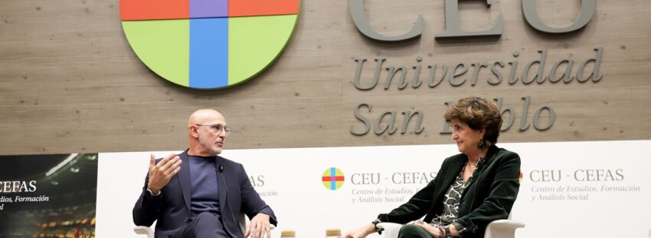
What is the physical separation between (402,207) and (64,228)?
2.74 m

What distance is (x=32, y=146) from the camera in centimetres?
480

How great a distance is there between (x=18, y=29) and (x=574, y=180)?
13.3ft

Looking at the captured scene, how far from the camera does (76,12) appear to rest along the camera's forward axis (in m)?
4.89

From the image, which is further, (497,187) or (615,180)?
(615,180)

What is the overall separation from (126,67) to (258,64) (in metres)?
0.98

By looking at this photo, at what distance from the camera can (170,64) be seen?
469cm

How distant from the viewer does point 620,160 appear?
4.18 m

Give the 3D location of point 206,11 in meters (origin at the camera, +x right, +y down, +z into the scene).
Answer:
(-0.84, -0.75, 4.67)

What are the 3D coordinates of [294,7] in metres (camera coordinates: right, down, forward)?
(-0.22, -0.78, 4.64)

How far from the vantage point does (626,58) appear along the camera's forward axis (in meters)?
4.41

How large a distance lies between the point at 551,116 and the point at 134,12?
9.79 ft

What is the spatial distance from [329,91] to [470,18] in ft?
3.57

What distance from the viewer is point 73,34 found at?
4.88m

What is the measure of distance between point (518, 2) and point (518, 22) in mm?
142

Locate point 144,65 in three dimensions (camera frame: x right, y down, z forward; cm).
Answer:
(-130, -38, 478)

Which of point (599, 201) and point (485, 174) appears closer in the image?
point (485, 174)

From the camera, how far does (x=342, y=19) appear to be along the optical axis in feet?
15.3

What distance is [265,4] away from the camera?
4652 mm

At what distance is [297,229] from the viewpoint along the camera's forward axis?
433cm
